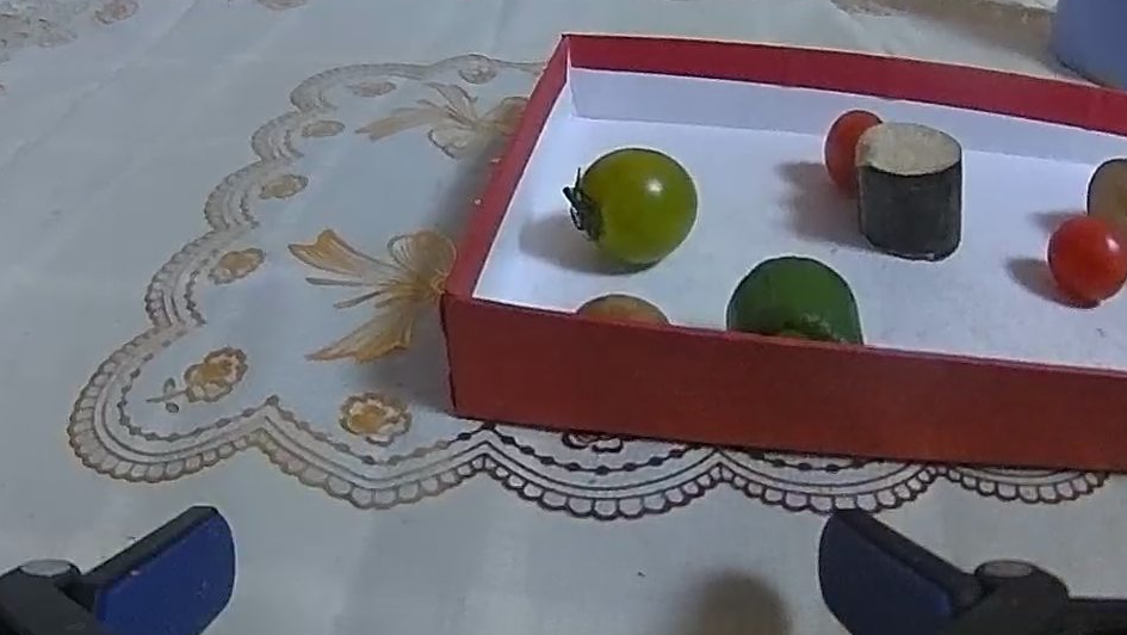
> Tell me if the green tomato @ <635, 203> would slide into a 70mm opening without touching the sides. Return a boolean.
True
> Estimate the distance that separates the small red tomato @ <1091, 263> and the green tomato @ <635, 203>. Use millimeters.
140mm
> Tell me how far into the scene the small red tomato @ <1091, 263> sits, measured from the camera. Use millimeters.
227mm
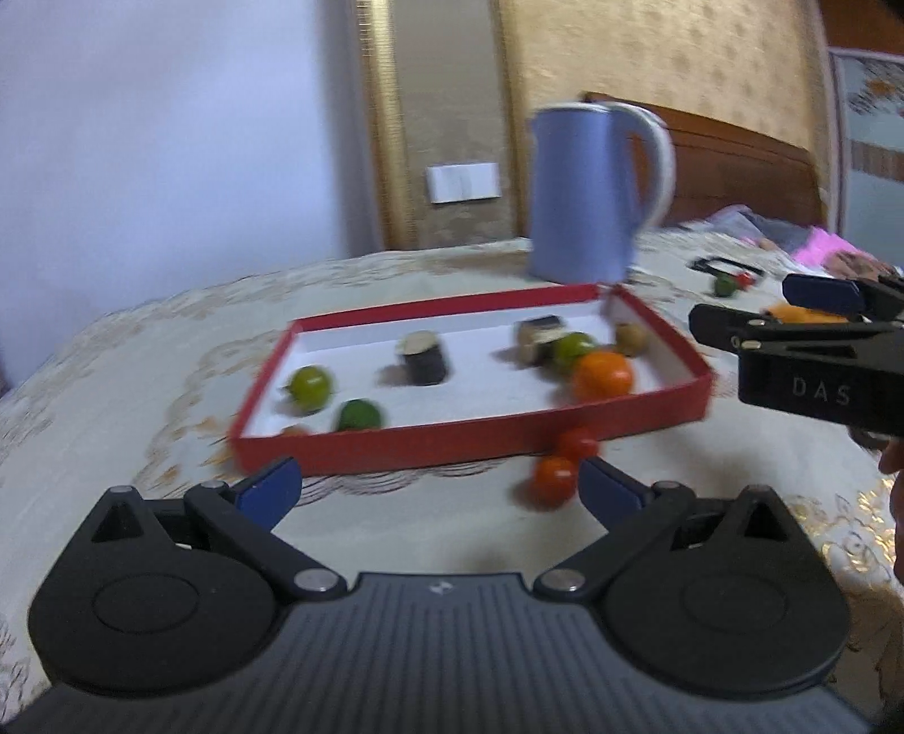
> Tell me if the green fruit @ <309, 385> would slide into a 50mm opening without touching the sides. Return a boolean.
True
> Estimate the distance that separates the blue kettle @ <588, 217> and the red tray @ <472, 324>. Use millimeters.
210mm
> Tell me how far into the scene the green fruit @ <309, 385> sits, measured from the camera. Use millimeters.
287mm
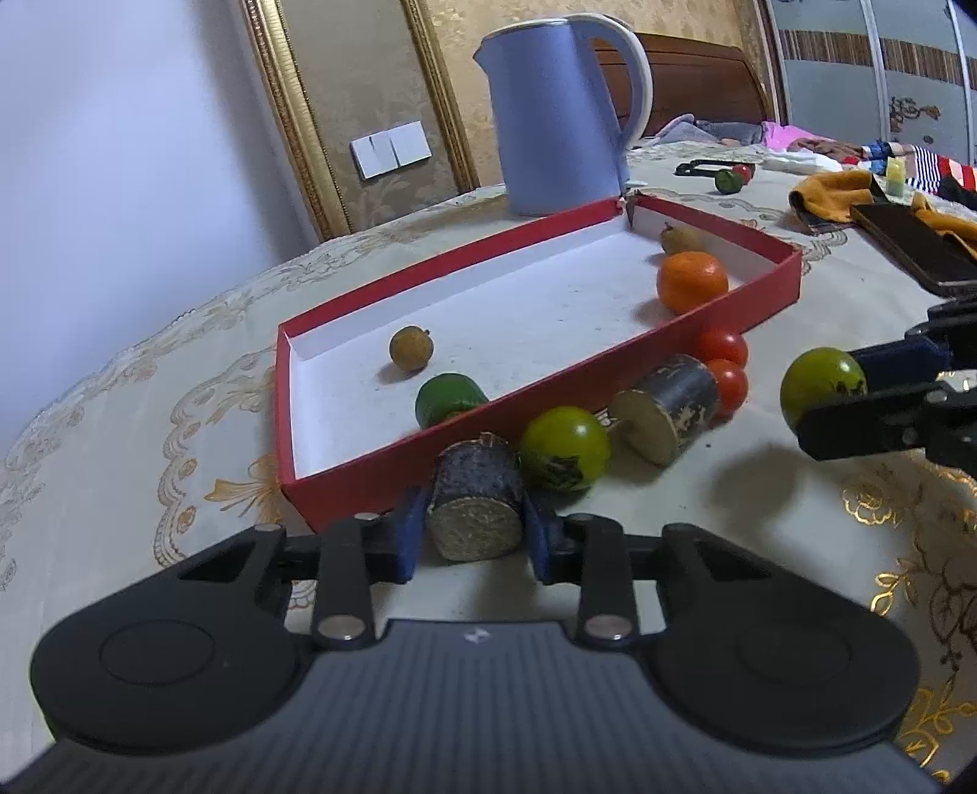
> Tell me if the brown fruit @ <412, 349> would slide into a 60mm opening without touching the sides. Return a boolean.
True
> Estimate the distance that separates the brown fruit @ <412, 349> and the red tray @ <578, 271>. Use millimeters.
149mm
> Tell me how far into the scene the brown fruit @ <412, 349> sits, measured from the camera. Use millimeters.
257mm
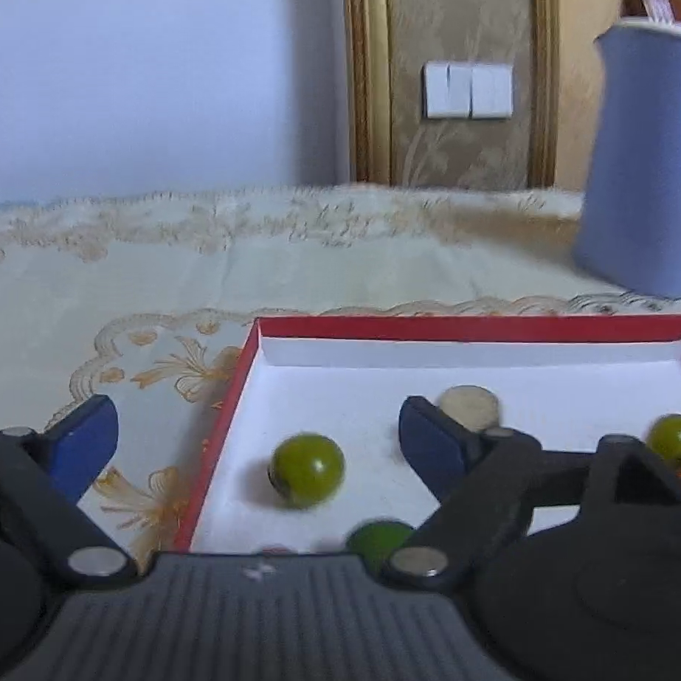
> Tell me how far into the scene the green round fruit @ <305, 471> sits, measured from the camera. Use millimeters.
228mm
